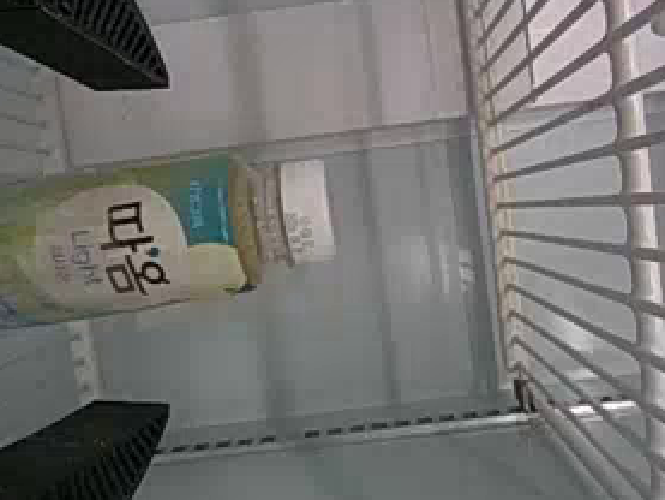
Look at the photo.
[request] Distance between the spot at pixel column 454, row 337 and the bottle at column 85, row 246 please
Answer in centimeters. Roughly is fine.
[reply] 25 cm
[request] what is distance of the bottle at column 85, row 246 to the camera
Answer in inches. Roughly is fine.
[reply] 7 in
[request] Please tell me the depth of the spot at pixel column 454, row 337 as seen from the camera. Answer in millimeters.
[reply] 360 mm
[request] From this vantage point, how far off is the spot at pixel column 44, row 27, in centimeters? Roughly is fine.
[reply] 14 cm
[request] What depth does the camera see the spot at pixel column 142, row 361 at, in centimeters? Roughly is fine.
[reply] 38 cm
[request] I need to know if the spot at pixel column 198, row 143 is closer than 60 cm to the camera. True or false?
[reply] true
